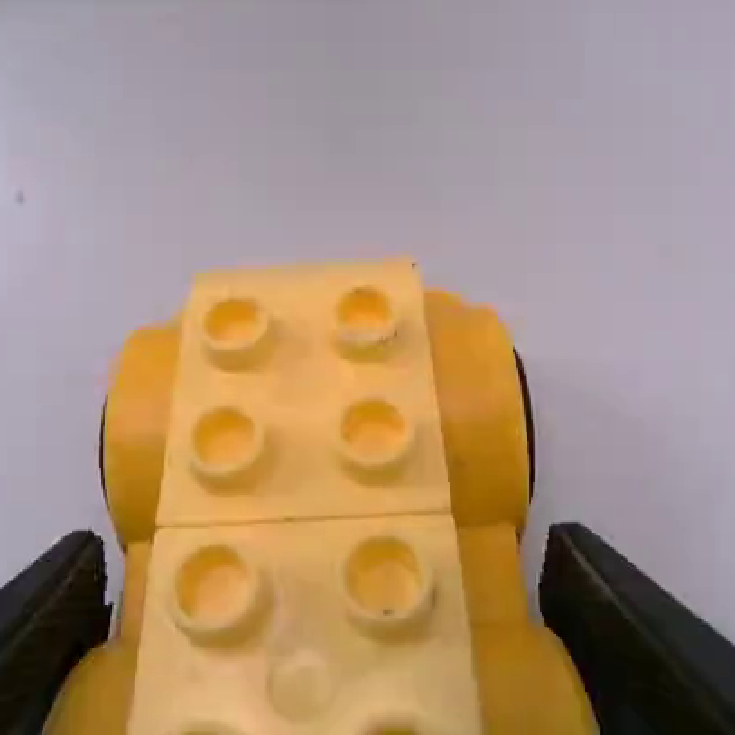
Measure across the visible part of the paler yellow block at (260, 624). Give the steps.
Physical size ≈ 3.2 cm
Opposite edges: (143, 624), (466, 624)
Size in the image = 466 - 143 = 323 px
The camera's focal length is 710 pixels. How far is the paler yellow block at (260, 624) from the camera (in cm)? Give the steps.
Distance from the camera = focal length × physical size / size in the image = 710 × 3.2 / 323 = 7.0 cm
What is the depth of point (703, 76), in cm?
18.0
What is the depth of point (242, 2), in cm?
22.5
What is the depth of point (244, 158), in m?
0.174
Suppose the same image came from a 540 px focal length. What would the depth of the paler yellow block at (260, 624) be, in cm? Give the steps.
Distance from the camera = focal length × physical size / size in the image = 540 × 3.2 / 323 = 5.3 cm
